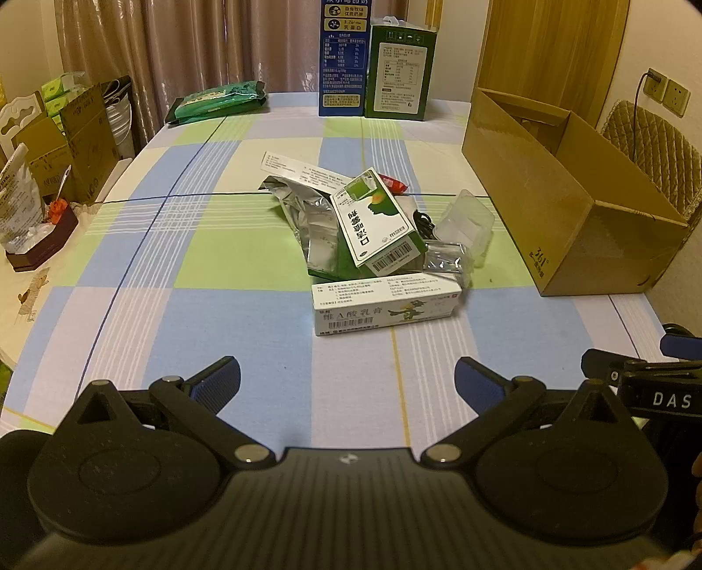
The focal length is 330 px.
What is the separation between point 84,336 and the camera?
25.3cm

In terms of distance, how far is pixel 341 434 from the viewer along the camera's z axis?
221 mm

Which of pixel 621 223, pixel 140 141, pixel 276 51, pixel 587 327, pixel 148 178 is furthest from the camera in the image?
pixel 140 141

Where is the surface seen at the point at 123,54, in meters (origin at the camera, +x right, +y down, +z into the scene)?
(-1.105, -1.112, 1.026)

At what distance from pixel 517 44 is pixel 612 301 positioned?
0.712 metres

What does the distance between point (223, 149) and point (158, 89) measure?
4.155ft

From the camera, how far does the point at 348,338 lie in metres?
0.277

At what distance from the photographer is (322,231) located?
0.288m

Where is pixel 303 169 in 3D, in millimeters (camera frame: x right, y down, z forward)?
(-52, -128, 361)

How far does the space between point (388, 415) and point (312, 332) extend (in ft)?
0.319

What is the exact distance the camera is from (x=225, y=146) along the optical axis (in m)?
0.511

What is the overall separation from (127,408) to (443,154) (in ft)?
1.867

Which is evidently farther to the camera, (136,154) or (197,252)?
(136,154)

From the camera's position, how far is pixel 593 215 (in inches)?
9.17

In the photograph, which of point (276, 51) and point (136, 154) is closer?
point (276, 51)

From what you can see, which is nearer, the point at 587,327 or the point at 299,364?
the point at 299,364

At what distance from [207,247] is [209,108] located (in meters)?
0.421

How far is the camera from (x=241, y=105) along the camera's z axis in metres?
0.597

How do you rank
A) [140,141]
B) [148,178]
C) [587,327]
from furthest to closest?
[140,141] > [148,178] > [587,327]

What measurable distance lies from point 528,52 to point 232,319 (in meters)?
0.937

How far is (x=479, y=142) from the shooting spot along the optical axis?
0.456 m

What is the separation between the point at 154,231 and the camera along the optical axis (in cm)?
36.3

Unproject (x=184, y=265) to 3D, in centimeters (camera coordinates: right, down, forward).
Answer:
(-18.0, -1.6, 32.7)
